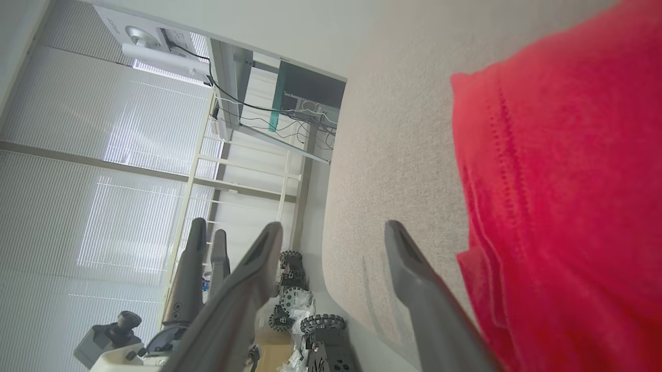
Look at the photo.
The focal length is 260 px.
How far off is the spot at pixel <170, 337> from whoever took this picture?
That's 172 millimetres.
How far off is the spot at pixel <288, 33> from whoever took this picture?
That's 796 millimetres.
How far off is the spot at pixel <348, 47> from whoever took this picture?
That's 828 millimetres.
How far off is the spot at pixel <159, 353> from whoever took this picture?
That's 166 millimetres.
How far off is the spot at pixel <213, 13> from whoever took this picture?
That's 746 millimetres.
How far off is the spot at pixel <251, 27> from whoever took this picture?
That's 789 millimetres.
